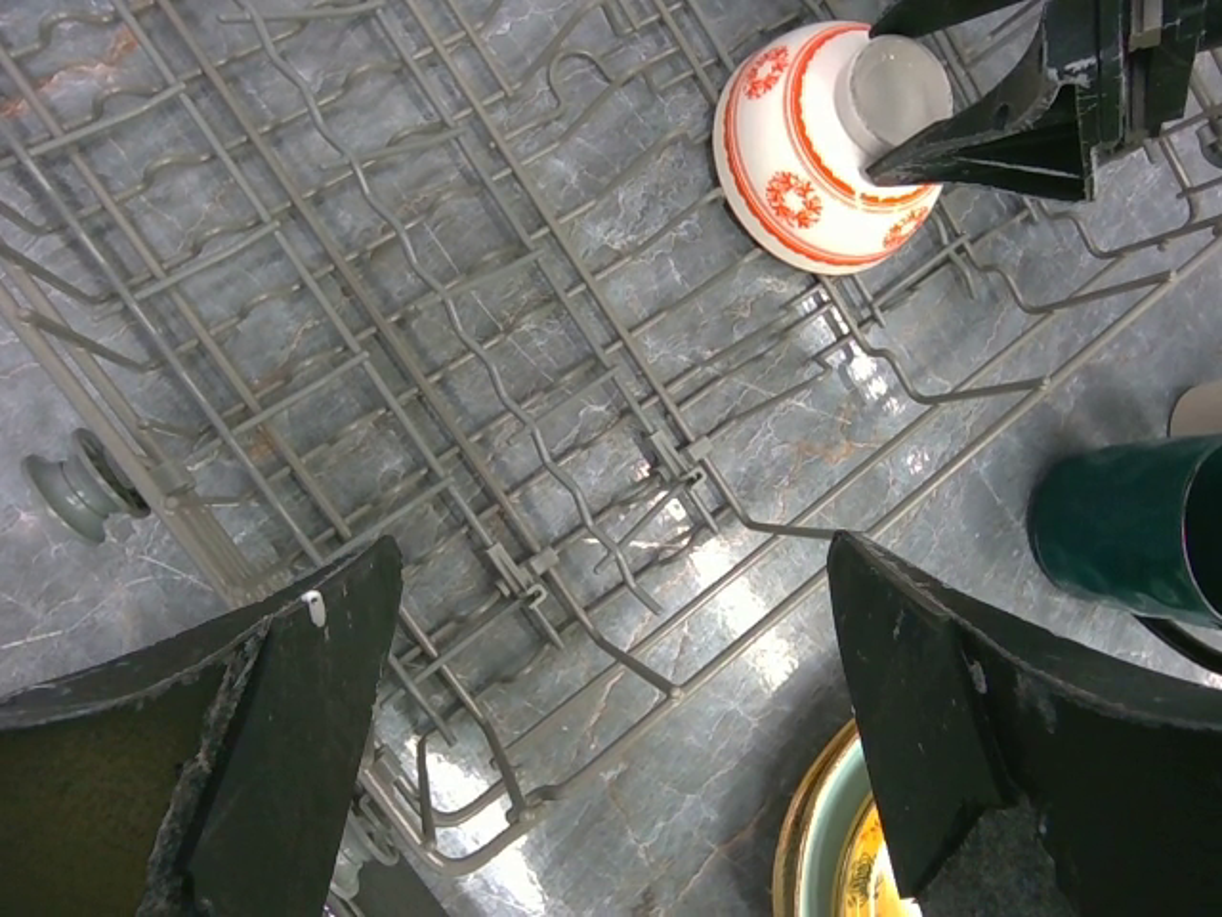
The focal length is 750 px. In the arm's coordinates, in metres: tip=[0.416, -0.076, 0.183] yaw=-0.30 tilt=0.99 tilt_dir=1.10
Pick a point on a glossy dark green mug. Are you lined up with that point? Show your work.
Glossy dark green mug: pixel (1121, 516)
Going straight down, the gripper lands at: (519, 542)
Error right in the picture: about 0.268 m
Error up in the picture: about 0.009 m
Picture right, in the arm's axes = (cos(yaw), sin(yaw)) = (cos(-0.30), sin(-0.30)) = (0.955, -0.296)
Picture up, in the arm's axes = (-sin(yaw), cos(yaw)) = (0.296, 0.955)
Move = error right * picture right + error up * picture up = 0.268 * (0.955, -0.296) + 0.009 * (0.296, 0.955) = (0.259, -0.071) m
Goal = tip + move = (0.416, -0.076) + (0.259, -0.071) = (0.675, -0.147) m
Length of the move = sqrt(0.259^2 + (-0.071)^2) = 0.269 m
Lined up (within 0.02 m)? 0.269 >= 0.02, so no
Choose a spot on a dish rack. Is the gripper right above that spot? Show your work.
Dish rack: pixel (363, 268)
Going straight down, the gripper lands at: (519, 542)
Error right in the picture: about -0.065 m
Error up in the picture: about 0.111 m
Picture right, in the arm's axes = (cos(yaw), sin(yaw)) = (cos(-0.30), sin(-0.30)) = (0.955, -0.296)
Picture up, in the arm's axes = (-sin(yaw), cos(yaw)) = (0.296, 0.955)
Move = error right * picture right + error up * picture up = -0.065 * (0.955, -0.296) + 0.111 * (0.296, 0.955) = (-0.029, 0.125) m
Goal = tip + move = (0.416, -0.076) + (-0.029, 0.125) = (0.387, 0.049) m
Length of the move = sqrt((-0.029)^2 + 0.125^2) = 0.128 m
Lined up (within 0.02 m)? 0.128 >= 0.02, so no
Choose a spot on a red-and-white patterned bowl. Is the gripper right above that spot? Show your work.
Red-and-white patterned bowl: pixel (799, 191)
Going straight down, the gripper lands at: (519, 542)
Error right in the picture: about 0.112 m
Error up in the picture: about 0.146 m
Picture right, in the arm's axes = (cos(yaw), sin(yaw)) = (cos(-0.30), sin(-0.30)) = (0.955, -0.296)
Picture up, in the arm's axes = (-sin(yaw), cos(yaw)) = (0.296, 0.955)
Move = error right * picture right + error up * picture up = 0.112 * (0.955, -0.296) + 0.146 * (0.296, 0.955) = (0.150, 0.106) m
Goal = tip + move = (0.416, -0.076) + (0.150, 0.106) = (0.566, 0.030) m
Length of the move = sqrt(0.150^2 + 0.106^2) = 0.184 m
Lined up (within 0.02 m)? 0.184 >= 0.02, so no
